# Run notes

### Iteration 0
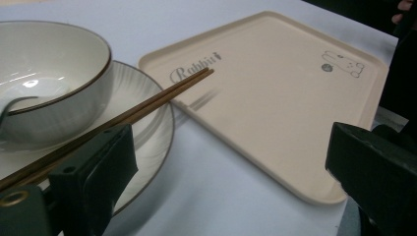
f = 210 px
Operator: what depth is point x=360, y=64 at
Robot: ~0.393 metres
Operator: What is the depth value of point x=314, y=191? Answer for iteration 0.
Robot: ~0.194 metres

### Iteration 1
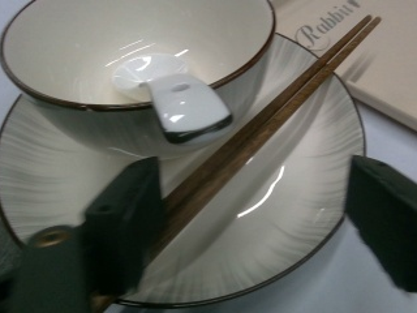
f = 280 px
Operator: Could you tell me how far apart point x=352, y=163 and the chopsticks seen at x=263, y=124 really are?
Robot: ~0.054 metres
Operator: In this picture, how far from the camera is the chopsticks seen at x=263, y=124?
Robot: ~0.137 metres
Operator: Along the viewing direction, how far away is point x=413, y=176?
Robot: ~0.159 metres
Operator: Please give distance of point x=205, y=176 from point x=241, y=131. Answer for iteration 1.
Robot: ~0.030 metres
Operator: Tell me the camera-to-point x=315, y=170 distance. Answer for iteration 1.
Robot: ~0.151 metres
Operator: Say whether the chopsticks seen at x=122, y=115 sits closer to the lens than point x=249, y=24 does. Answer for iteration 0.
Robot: Yes
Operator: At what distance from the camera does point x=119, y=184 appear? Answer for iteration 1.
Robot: ~0.077 metres
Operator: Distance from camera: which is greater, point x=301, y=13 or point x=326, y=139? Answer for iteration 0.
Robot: Point x=301, y=13
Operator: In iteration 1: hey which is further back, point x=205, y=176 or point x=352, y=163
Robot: Point x=205, y=176
